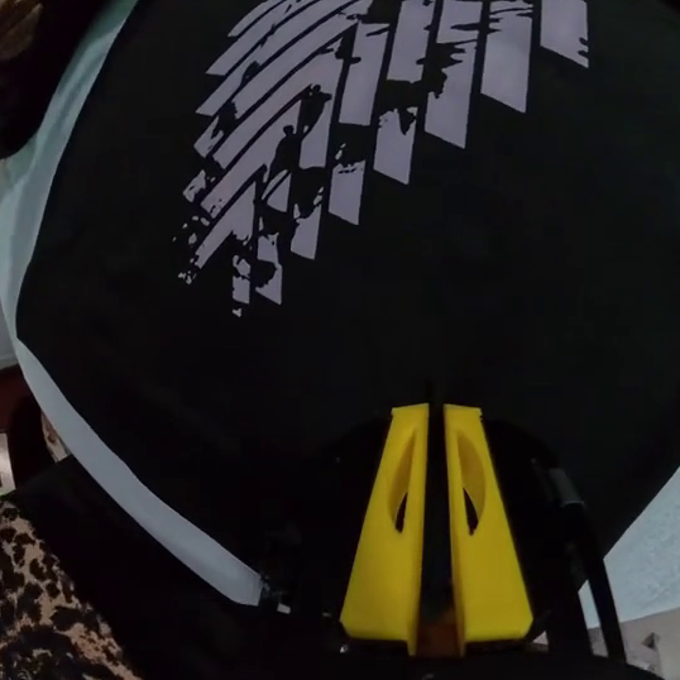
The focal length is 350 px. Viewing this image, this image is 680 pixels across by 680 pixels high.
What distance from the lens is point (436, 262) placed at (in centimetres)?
18.1

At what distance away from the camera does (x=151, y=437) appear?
296mm

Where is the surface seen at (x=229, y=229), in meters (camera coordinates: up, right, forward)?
(0.074, -0.075, 0.234)

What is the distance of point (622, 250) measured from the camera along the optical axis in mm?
139

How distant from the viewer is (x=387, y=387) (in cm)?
19.8

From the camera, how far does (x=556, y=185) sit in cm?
15.1

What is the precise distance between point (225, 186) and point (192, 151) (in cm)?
5.1

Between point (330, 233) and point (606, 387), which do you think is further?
point (330, 233)

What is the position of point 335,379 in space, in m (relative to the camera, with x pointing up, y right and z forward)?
(-0.023, -0.003, 0.212)

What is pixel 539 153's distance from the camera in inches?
6.02

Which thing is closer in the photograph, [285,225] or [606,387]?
[606,387]

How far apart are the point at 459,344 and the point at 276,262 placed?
4.75 inches

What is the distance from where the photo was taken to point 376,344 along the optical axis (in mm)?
199

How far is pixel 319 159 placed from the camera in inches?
8.01

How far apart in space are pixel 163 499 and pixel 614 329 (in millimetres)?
385

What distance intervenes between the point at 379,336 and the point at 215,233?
0.14 m

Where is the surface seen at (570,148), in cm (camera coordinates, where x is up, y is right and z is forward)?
(10.7, 10.7, 14.5)

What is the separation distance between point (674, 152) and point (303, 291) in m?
0.22

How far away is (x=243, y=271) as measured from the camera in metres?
0.23

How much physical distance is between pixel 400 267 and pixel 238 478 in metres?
0.19
